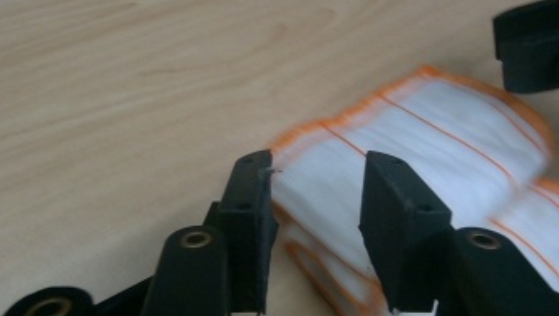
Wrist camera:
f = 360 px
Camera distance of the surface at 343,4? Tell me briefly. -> Looks like 26.8 cm.
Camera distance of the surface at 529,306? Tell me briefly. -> Looks like 5.4 cm.
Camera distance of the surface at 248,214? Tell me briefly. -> Looks like 7.3 cm.
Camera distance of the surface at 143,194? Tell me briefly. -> Looks like 16.1 cm.
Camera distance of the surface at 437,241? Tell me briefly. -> Looks like 7.3 cm.
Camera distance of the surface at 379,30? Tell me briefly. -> Looks like 25.6 cm.
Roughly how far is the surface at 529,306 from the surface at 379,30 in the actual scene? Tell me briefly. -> approx 23.4 cm
